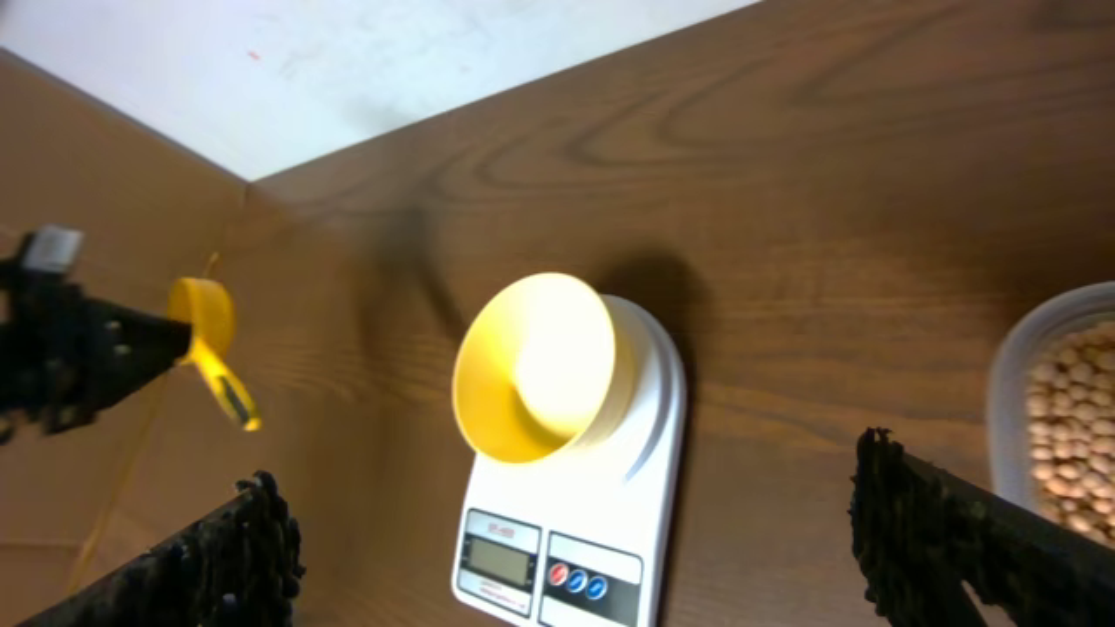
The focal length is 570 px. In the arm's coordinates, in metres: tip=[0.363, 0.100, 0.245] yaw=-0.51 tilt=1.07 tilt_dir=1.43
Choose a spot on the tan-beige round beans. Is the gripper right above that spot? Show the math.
Tan-beige round beans: pixel (1070, 427)
Spot straight below the gripper: (838, 599)
Gap right in the image ≈ 0.103 m
Gap up in the image ≈ 0.052 m
Image right, in the arm's axes = (cos(yaw), sin(yaw)) = (cos(-0.51), sin(-0.51)) = (0.873, -0.488)
Image up, in the arm's axes = (-sin(yaw), cos(yaw)) = (0.488, 0.873)
Move = gap right · image right + gap up · image up = 0.103 · (0.873, -0.488) + 0.052 · (0.488, 0.873) = (0.115, -0.005) m
Goal = tip + move = (0.363, 0.100) + (0.115, -0.005) = (0.478, 0.095) m
Distance to move = √(0.115² + (-0.005)²) = 0.115 m
Lined up (within 0.02 m)? 0.115 ≥ 0.02, so no
